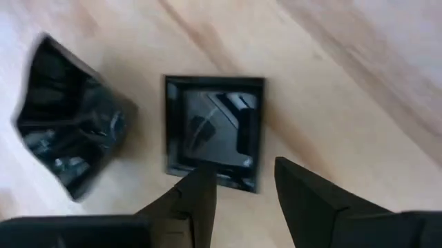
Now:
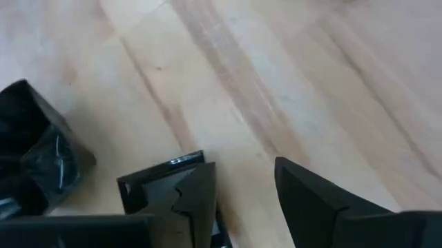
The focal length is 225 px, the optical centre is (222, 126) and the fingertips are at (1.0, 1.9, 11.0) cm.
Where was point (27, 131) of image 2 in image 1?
[74, 87]
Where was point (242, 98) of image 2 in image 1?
out of view
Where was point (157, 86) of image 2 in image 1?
[180, 11]
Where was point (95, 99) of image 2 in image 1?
[121, 43]
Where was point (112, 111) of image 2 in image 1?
[141, 52]
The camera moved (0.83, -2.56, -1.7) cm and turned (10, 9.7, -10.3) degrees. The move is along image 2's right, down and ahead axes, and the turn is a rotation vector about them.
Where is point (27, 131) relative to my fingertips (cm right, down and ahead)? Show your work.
Match in image 1: (74, 87)
Lens distortion: small
Corrected for the turn = (74, 87) rotated by (-10, -9.7, 10.3) degrees = (25, 92)
Shift in y = 92 - 131 = -39 px
Pixels from centre = 92 - 126 = -34 px
Depth = (focal length * move down - pixels from centre * move ahead) / shift = (225 * (-2.56) - (-34) * (-1.7)) / (-39) = (-576 - 57.8) / (-39) = -633.8 / (-39) = 16.3 cm
Right of the camera ≈ -14.4 cm
Down from the camera ≈ 0.4 cm
Offset = (right, down, depth) - fingertips = (-14.4, 0.4, 16.3) - (1.0, 1.9, 11.0) = (-15.4, -1.5, 5.3) cm
Between the fingers? no
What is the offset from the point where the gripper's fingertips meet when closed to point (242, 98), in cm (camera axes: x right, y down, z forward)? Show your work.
Match in image 1: out of view, so can't triangulate
Estimated depth ≈ 14.3 cm
Right of the camera = (x - centre x) * depth / focal length = (242 - 222) * 14.3 / 225 = 1.3 cm
Down from the camera = (y - centre y) * depth / focal length = (98 - 126) * 14.3 / 225 = -1.8 cm
Offset = (right, down, depth) - fingertips = (1.3, -1.8, 14.3) - (1.0, 1.9, 11.0) = (0.3, -3.7, 3.3) cm
Between the fingers? no
